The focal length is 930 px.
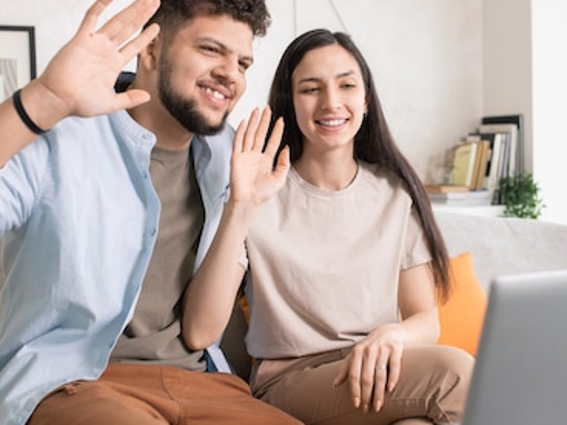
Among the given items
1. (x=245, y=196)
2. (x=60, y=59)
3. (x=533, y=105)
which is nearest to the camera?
(x=60, y=59)

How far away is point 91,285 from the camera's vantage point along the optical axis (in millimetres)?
1551

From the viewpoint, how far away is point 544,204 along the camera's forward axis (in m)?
3.93

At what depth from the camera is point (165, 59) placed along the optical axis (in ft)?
5.83

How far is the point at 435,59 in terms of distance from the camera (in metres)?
4.05

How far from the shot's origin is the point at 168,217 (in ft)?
5.86

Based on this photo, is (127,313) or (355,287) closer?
(127,313)

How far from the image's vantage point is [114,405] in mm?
1455

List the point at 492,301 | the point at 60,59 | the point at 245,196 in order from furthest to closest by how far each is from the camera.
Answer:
the point at 245,196
the point at 60,59
the point at 492,301

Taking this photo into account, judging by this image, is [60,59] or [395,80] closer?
[60,59]

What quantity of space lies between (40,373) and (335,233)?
0.67 meters

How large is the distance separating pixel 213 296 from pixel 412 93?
8.19 feet

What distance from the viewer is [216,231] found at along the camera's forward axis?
1785mm

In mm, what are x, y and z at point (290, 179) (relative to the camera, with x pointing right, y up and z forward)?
(15, 70, 1970)

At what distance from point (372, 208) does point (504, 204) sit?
2.06 metres

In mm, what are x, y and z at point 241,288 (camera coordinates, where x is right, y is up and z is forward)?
(-91, -164, 2022)

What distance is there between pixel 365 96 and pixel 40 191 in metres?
0.78

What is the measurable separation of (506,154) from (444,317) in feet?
5.91

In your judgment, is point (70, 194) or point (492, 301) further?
point (70, 194)

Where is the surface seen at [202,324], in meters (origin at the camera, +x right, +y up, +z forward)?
(-0.15, -0.21, 1.73)

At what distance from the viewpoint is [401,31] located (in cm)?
397

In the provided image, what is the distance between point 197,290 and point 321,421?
0.33m

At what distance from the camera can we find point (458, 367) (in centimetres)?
161
